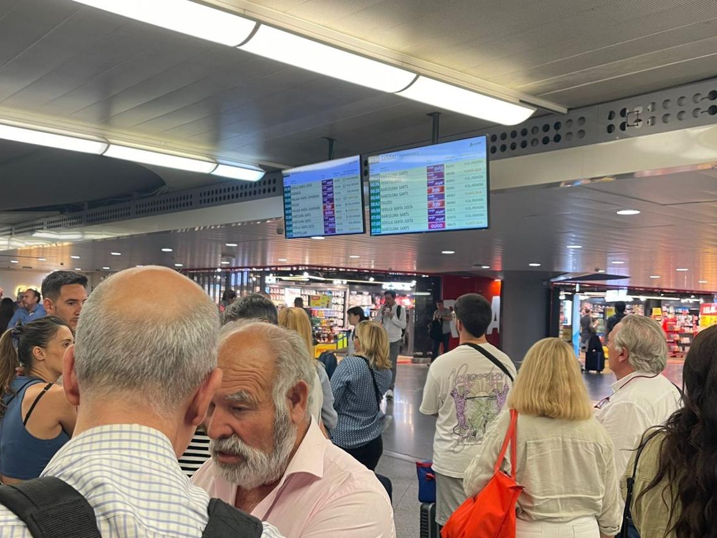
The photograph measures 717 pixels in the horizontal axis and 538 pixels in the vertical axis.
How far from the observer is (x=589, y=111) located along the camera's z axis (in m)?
4.59

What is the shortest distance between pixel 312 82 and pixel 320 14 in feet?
3.49

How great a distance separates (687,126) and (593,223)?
4.03m

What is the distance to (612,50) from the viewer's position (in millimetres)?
3698

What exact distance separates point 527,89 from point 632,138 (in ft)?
2.33

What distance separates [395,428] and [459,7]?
650 cm

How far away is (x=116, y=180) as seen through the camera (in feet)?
34.8

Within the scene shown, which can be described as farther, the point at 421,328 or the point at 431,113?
the point at 421,328

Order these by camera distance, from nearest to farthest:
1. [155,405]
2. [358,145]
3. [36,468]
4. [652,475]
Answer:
1. [155,405]
2. [652,475]
3. [36,468]
4. [358,145]

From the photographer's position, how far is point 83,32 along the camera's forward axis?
3.71 m

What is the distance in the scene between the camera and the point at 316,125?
5481 mm

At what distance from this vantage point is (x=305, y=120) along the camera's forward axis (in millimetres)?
5348

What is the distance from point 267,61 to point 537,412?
2.48 meters

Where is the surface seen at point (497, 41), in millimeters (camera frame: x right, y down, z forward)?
(706, -1157, 3640)

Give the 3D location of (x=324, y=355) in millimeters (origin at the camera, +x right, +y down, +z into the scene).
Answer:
(-280, 709, 5836)

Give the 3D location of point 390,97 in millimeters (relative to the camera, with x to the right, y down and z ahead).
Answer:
(214, -1138, 4730)

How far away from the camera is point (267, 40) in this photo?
336 centimetres

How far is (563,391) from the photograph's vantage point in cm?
288

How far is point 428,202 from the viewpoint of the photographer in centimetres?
496

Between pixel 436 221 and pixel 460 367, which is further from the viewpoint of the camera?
pixel 436 221

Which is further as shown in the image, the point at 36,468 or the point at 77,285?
the point at 77,285

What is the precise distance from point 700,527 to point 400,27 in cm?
258

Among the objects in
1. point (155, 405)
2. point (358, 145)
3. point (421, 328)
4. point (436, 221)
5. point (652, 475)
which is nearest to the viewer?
point (155, 405)
